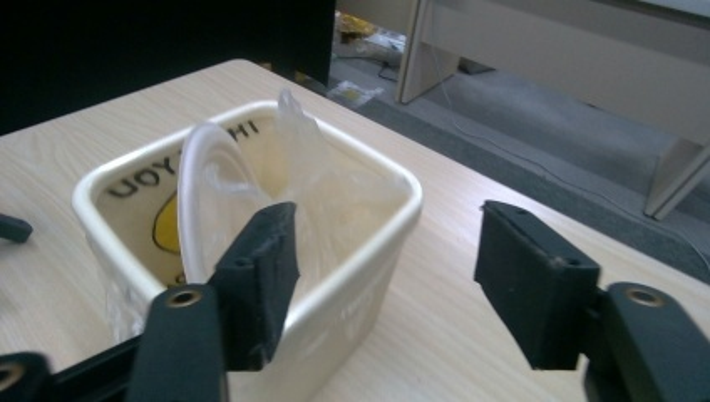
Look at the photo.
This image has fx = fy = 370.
In the actual world, the surface at [19, 57] is how far from the bin near [369, 252], in mm? Reply in plain English. About 1090 mm apart.
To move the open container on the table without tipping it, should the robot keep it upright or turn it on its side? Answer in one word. Upright
By what amount is the surface at [19, 22] deeper than the surface at [121, 262], in mm? Reply in plain English. 648 mm more distance.
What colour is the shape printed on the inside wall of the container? Yellow with a dark outline
Out of the surface at [452, 103] and the bin near [369, 252], which one is the farther away? Reply in plain English. Looks like the surface at [452, 103].
Give the depth of the surface at [263, 161] relative to the camera. (in mm) Reply in plain English. Roughly 309 mm from the viewpoint.
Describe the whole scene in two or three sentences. A gripper with two dark jaws is positioned over a light wood-look table, with one jaw in front of an open cream container lined with clear plastic. A pale, rounded object sticks up from inside the container, which has dark lettering and a yellow shape on its inner wall. Behind the table are a grey floor, a thin cable and the panels of other furniture.
